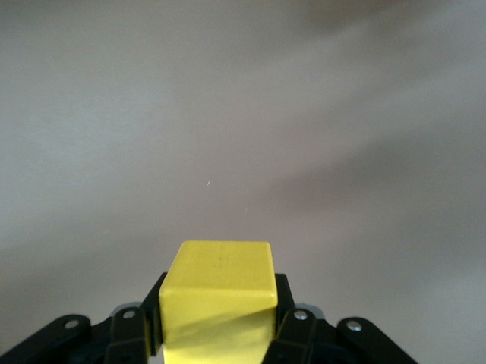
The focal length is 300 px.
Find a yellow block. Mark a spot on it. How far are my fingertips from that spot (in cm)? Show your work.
Where the fingertips would meet: at (225, 290), depth ≈ 16.4 cm
Yellow block: at (218, 292), depth ≈ 12.0 cm
Forward = object depth - fingertip depth = 12.0 - 16.4 = -4.4 cm
Right of the fingertips ≈ 0.0 cm
Down from the fingertips ≈ -1.5 cm
Total distance = sqrt(forward^2 + right^2 + down^2) = sqrt((-4.4)^2 + 0.0^2 + (-1.5)^2) = 4.6 cm
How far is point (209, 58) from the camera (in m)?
0.384
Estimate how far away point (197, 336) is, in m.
0.127
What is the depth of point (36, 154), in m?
0.406
